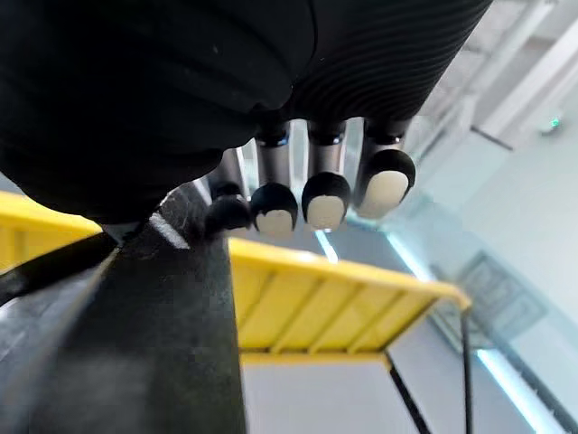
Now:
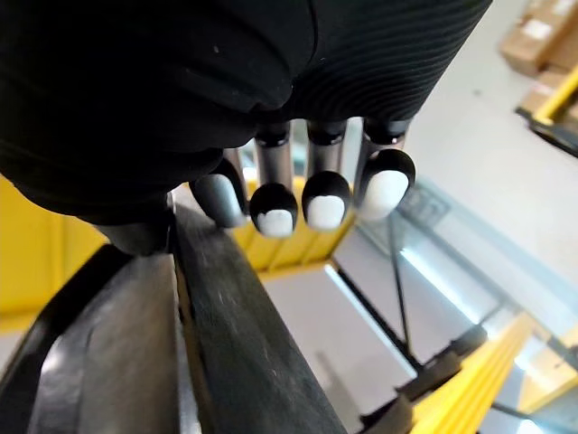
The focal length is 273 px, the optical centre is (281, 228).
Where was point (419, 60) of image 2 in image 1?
on the gripper
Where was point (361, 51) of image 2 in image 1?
on the gripper
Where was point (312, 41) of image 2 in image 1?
on the gripper
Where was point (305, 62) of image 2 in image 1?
on the gripper
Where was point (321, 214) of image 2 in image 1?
moved
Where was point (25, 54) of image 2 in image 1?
on the gripper
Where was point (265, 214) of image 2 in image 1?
moved
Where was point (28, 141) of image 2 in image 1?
on the gripper
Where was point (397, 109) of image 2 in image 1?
on the gripper
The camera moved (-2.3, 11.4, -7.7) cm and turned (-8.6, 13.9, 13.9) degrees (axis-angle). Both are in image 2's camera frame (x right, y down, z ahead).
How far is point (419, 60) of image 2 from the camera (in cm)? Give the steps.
Same point in image 1: it moves with the camera, so can't triangulate
Depth by eye ≈ 6.9 cm
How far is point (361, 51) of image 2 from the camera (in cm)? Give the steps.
Same point in image 1: it moves with the camera, so can't triangulate
Depth by eye ≈ 6.4 cm
